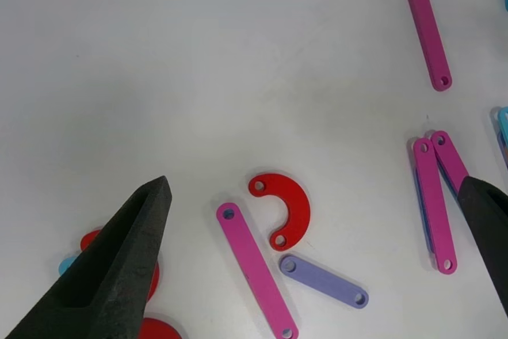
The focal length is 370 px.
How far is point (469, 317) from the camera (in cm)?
36.2
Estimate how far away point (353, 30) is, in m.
0.35
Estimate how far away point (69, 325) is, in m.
0.07
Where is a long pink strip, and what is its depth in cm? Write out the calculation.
Location: (426, 164)
Edges: (420, 139), (448, 274)
Apparent span = √((448 - 420)² + (274 - 139)²) = 138 px
Actual span ≈ 13.0 cm
Depth = focal length × actual span / apparent span = 370 × 13.0 / 138 = 34.9 cm
